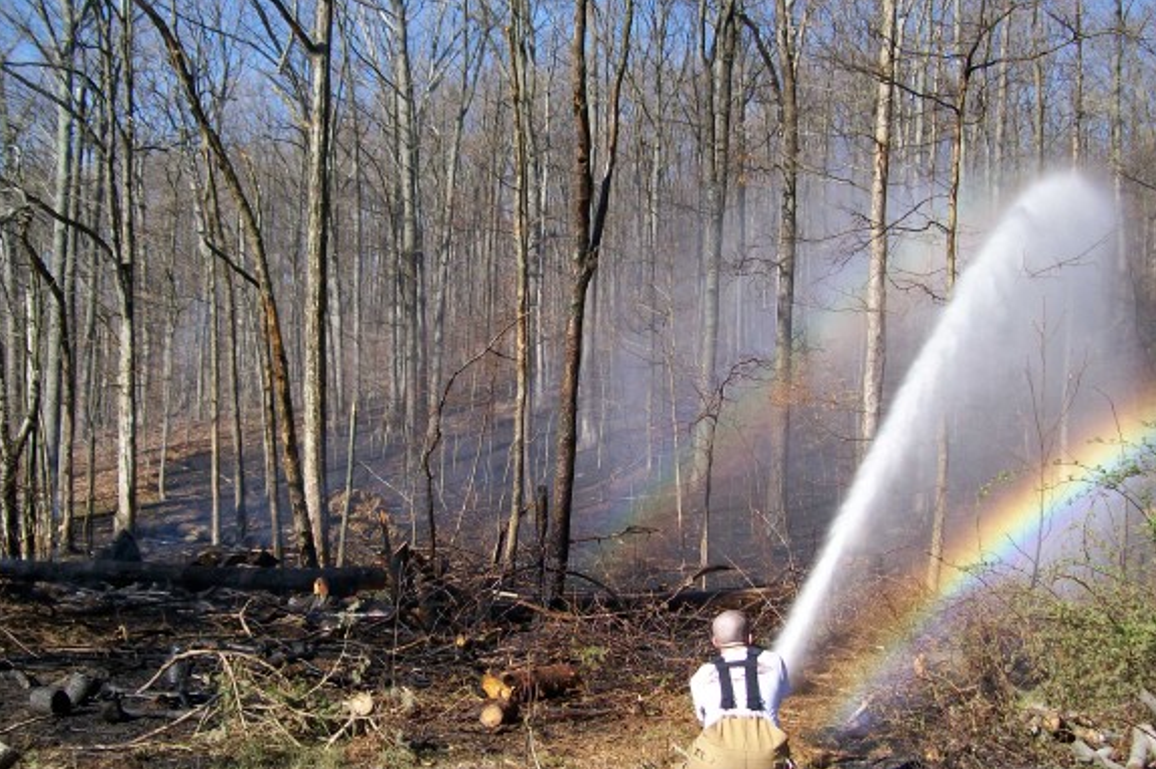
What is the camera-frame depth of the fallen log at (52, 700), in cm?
741.0
